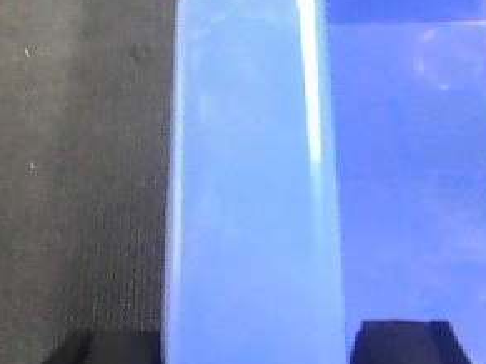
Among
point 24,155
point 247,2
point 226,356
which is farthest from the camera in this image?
point 24,155

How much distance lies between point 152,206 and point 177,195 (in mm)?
217

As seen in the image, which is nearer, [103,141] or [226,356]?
[226,356]

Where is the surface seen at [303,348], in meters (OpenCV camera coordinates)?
(0.007, 0.019, 0.094)

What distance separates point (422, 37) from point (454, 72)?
0.020 meters

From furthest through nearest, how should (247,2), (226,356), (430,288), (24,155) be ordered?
(24,155) → (430,288) → (247,2) → (226,356)

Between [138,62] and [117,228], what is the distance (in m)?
0.075

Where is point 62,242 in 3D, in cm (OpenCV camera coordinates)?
(-6.9, 2.3, 31.5)

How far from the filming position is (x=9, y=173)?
12.98 inches

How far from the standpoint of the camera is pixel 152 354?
9.9 cm

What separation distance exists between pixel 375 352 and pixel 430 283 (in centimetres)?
17.9

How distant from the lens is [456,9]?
30.9cm

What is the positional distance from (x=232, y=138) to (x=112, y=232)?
21.6cm

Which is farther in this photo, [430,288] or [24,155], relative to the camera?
[24,155]

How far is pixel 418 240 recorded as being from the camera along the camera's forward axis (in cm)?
28.1

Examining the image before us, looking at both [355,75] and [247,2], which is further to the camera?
[355,75]

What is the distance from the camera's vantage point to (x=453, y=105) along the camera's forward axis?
0.989 feet

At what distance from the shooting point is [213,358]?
0.307ft

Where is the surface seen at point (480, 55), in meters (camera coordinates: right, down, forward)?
(0.090, -0.048, 0.311)

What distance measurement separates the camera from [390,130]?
0.990 ft

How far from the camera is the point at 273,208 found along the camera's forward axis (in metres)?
0.101

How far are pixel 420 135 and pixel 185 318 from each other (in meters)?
0.218

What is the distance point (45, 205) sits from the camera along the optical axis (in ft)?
1.059
